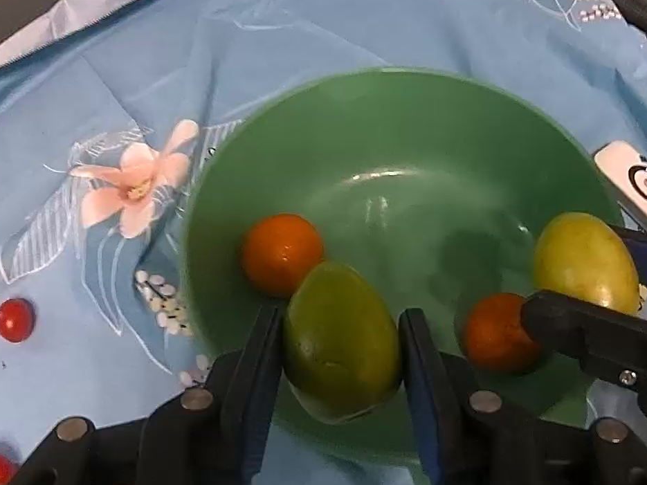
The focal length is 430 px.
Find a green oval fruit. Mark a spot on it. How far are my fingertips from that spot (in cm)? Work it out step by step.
Where the fingertips would meet: at (346, 324), depth ≈ 13.1 cm
Green oval fruit: at (343, 365), depth ≈ 9.5 cm
Ahead = object depth − fingertip depth = 9.5 − 13.1 = -3.6 cm
Right of the fingertips ≈ -0.1 cm
Down from the fingertips ≈ 0.1 cm
Distance = √(ahead² + right² + down²) = √((-3.6)² + (-0.1)² + 0.1²) = 3.6 cm
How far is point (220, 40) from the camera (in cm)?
37.2
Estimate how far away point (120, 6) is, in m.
0.418
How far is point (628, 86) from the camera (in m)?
0.328
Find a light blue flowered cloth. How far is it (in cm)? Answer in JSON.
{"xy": [39, 175], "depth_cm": 29.7}
